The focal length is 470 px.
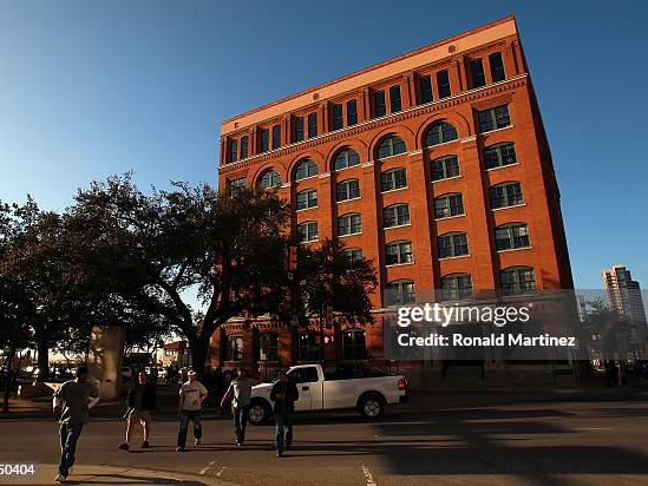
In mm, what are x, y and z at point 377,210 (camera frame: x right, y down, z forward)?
(4334, -2655, 38832)

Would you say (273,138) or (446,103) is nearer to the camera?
(446,103)

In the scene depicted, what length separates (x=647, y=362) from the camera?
47050mm

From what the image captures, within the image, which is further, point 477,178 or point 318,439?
point 477,178

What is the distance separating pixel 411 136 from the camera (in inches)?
1519

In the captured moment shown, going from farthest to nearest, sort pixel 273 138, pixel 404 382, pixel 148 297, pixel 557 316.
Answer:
1. pixel 273 138
2. pixel 557 316
3. pixel 148 297
4. pixel 404 382

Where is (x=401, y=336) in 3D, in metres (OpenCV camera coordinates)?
(5.77, 6.95, 35.29)

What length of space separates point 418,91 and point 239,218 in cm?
2338

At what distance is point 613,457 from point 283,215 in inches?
797

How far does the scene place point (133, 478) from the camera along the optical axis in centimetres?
716

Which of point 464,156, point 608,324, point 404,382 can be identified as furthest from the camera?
point 608,324

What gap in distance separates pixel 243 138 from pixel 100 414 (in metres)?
34.4

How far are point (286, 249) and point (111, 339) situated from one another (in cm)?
956

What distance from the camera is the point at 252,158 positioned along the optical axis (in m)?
46.6

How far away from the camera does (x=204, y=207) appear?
23450 millimetres

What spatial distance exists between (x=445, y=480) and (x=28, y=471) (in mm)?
6851

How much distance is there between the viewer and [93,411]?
65.3 feet

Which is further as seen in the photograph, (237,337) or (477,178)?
(237,337)

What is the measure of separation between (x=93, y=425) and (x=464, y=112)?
3226cm

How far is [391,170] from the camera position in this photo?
3935 cm

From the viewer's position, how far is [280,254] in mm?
22556

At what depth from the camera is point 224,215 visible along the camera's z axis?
74.2 ft

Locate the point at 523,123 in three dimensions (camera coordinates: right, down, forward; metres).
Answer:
(14.25, -8.56, 34.10)
